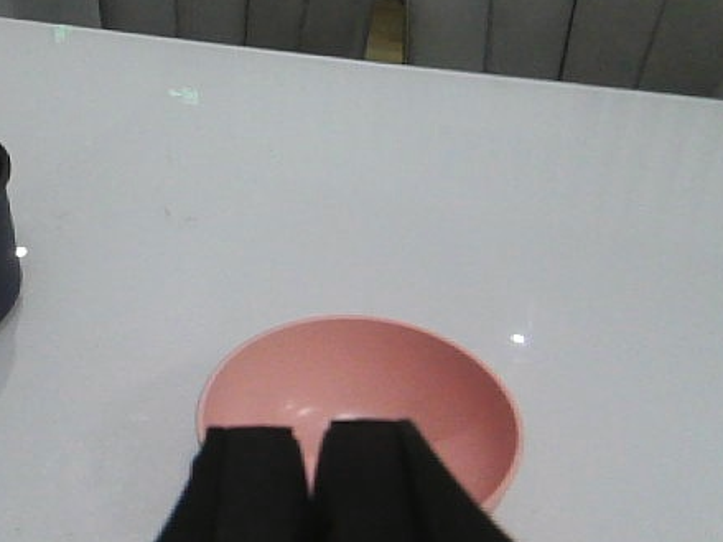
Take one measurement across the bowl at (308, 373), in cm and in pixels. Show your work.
Actual size ≈ 13.2 cm
Edge pixels: (209, 378), (519, 427)
Apparent size = sqrt((519 - 209)^2 + (427 - 378)^2) = 314 px
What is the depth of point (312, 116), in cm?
76.4
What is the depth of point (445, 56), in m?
1.205
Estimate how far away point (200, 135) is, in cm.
71.8
